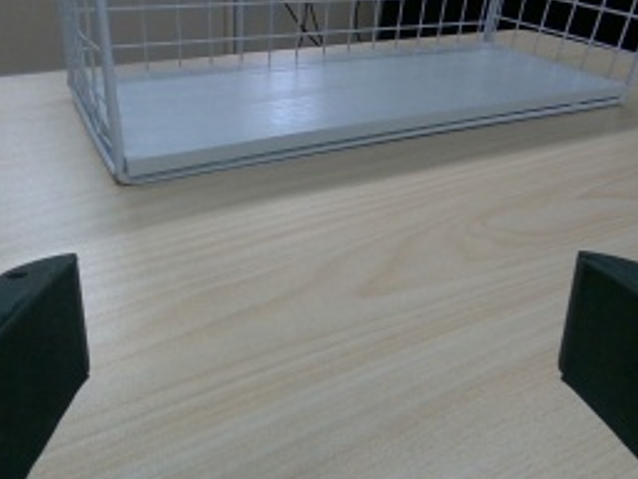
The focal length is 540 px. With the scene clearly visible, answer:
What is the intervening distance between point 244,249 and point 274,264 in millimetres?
17

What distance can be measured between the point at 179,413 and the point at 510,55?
489 mm

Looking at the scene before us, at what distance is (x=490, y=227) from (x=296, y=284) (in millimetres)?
106

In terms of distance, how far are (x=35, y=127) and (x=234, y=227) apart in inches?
6.89

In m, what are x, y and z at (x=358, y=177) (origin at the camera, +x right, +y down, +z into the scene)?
(0.021, -0.034, 0.300)

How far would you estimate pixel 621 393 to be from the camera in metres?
0.088

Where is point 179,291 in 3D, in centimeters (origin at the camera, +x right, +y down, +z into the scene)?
(-5.3, 2.0, 20.3)

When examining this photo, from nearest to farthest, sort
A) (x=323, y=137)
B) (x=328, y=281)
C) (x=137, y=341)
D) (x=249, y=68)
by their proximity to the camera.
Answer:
(x=137, y=341) < (x=328, y=281) < (x=323, y=137) < (x=249, y=68)

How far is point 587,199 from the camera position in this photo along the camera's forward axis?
0.978 ft

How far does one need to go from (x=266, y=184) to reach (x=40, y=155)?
0.133m

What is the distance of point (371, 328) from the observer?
19.5cm

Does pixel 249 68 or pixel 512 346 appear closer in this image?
pixel 512 346

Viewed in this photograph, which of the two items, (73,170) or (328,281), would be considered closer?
(328,281)

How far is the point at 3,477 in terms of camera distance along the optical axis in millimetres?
68

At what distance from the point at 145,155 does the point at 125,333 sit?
0.385 feet

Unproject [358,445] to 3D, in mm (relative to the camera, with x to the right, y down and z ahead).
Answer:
(11, 58, 153)

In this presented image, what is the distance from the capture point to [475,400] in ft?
0.562

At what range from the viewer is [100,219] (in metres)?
0.241

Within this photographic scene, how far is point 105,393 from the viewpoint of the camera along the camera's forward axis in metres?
0.160

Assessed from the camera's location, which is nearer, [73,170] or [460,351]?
[460,351]

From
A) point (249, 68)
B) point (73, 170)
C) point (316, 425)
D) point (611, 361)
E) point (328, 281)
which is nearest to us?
point (611, 361)

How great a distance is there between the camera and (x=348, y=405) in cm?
16.5

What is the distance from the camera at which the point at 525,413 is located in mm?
169
